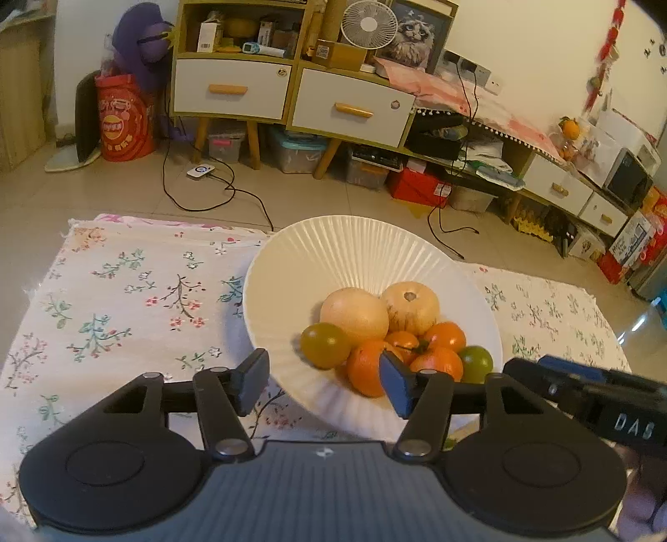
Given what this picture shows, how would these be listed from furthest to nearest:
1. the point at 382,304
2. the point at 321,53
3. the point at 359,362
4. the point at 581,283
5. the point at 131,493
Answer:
1. the point at 581,283
2. the point at 321,53
3. the point at 382,304
4. the point at 359,362
5. the point at 131,493

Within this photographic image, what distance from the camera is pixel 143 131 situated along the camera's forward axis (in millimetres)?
892

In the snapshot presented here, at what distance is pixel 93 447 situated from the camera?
4.8 centimetres

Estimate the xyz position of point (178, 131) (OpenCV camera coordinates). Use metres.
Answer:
(-0.511, -0.538, 0.906)

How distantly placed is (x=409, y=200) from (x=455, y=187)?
205 millimetres

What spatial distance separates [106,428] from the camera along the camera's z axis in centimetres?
5.6

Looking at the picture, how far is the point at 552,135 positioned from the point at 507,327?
139.9 centimetres

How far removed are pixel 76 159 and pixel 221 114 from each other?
0.65 metres

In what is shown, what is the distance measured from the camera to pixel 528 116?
1.04 metres

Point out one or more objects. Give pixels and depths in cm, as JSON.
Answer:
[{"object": "ribbed white plate", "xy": [350, 254], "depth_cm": 28.0}, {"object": "red bag", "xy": [125, 125], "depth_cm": 82.4}, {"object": "brighter green tomato", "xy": [475, 364], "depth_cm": 19.3}, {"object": "drawer cabinet", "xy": [292, 96], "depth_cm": 80.5}, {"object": "floral tablecloth", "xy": [125, 300], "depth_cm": 21.3}, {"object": "olive-green tomato", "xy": [326, 345], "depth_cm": 18.7}]

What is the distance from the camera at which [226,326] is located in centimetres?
22.4

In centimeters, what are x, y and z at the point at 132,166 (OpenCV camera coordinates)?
(-68.9, -42.8, 90.3)

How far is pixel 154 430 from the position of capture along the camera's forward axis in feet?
0.20

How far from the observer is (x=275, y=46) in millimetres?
770

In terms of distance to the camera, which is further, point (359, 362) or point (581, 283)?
point (581, 283)

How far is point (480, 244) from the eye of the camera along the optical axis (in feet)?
3.36

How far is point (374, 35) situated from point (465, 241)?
2.546 feet

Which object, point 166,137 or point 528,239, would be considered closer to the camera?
point 166,137
